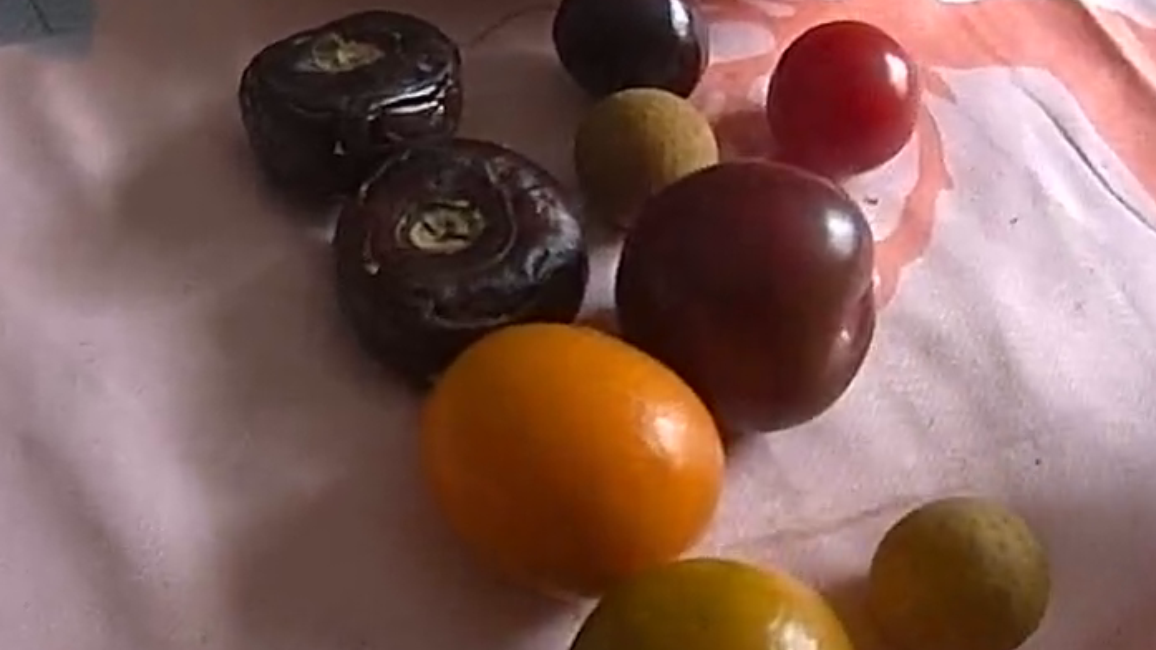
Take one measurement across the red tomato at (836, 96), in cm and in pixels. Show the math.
Real span ~ 2.9 cm
Edge pixels: (771, 72), (916, 125)
Apparent span = sqrt((916 - 771)**2 + (125 - 72)**2) = 154 px
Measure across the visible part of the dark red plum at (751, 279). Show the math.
Real span ~ 3.9 cm
Edge pixels: (659, 192), (854, 377)
Apparent span = sqrt((854 - 659)**2 + (377 - 192)**2) = 269 px
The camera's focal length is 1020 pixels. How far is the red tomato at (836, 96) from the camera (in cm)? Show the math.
Distance from the camera = focal length * real span / apparent span = 1020 * 2.9 / 154 = 19.2 cm
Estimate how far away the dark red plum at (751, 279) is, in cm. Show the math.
Distance from the camera = focal length * real span / apparent span = 1020 * 3.9 / 269 = 14.8 cm
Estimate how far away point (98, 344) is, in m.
0.149
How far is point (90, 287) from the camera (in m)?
0.154
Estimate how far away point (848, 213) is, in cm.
14.3
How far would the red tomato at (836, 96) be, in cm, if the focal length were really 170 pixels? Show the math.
Distance from the camera = focal length * real span / apparent span = 170 * 2.9 / 154 = 3.2 cm
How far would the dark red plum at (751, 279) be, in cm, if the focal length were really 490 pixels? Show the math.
Distance from the camera = focal length * real span / apparent span = 490 * 3.9 / 269 = 7.1 cm
